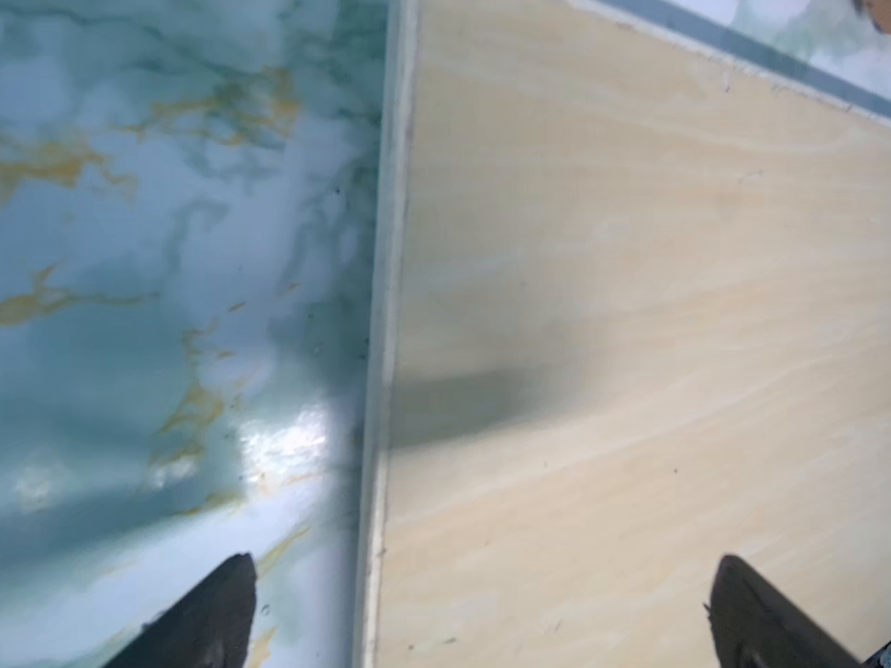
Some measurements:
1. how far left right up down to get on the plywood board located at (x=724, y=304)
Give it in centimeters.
right: 7.8 / up: 2.5
